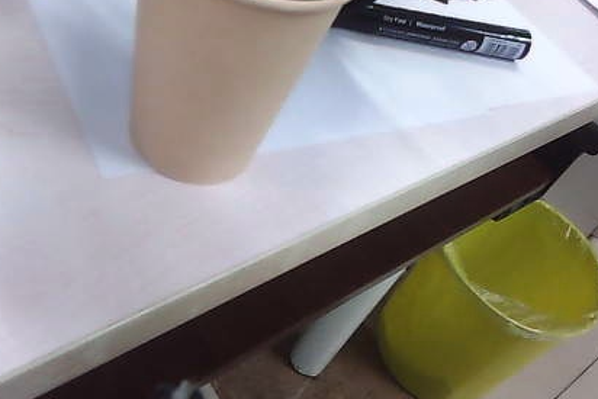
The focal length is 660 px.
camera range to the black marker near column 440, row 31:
0.36 metres
